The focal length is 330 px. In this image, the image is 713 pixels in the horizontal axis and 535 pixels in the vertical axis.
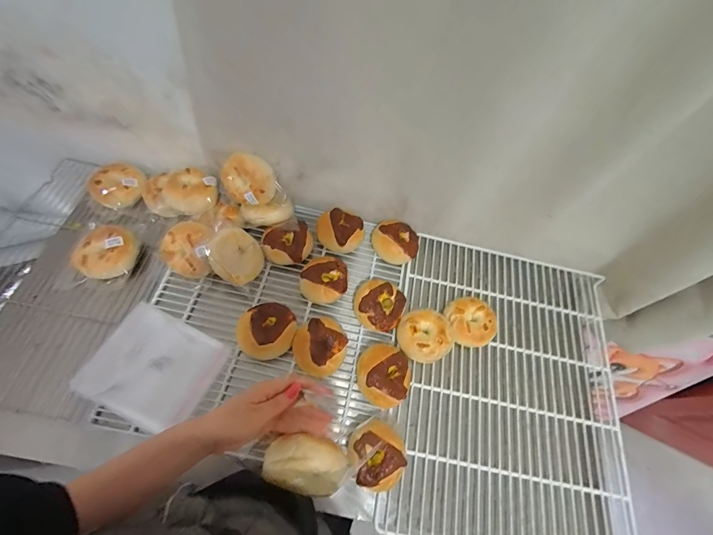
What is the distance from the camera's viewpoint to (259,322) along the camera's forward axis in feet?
1.993

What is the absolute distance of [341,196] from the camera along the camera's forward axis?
2.411 ft

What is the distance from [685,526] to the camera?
1.330 m

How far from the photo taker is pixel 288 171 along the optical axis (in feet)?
2.182

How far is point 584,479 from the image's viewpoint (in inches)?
24.07

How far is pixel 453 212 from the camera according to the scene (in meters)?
0.710

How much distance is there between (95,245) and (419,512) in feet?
2.472

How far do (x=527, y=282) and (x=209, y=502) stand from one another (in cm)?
74.3

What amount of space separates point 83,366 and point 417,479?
611 mm

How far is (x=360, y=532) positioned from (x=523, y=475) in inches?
31.66

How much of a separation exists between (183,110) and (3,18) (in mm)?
332

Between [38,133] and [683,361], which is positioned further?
[683,361]

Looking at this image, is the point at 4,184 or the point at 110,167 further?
the point at 4,184

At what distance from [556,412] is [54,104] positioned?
44.87 inches

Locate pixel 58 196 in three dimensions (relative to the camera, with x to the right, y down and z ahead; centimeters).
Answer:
(-70.7, -16.9, 78.0)

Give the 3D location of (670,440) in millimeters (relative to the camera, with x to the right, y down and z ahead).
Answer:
(1364, 753, 1428)

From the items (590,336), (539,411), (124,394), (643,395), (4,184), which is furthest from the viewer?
(643,395)

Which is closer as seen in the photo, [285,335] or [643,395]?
[285,335]

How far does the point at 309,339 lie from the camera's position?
601 mm

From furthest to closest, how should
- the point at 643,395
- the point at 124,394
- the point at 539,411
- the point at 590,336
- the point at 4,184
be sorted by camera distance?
the point at 643,395 > the point at 4,184 > the point at 590,336 > the point at 539,411 > the point at 124,394

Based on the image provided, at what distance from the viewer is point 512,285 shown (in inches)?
30.50

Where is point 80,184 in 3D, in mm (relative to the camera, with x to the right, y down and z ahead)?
(-647, -194, 770)

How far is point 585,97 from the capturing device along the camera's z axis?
45.9 cm
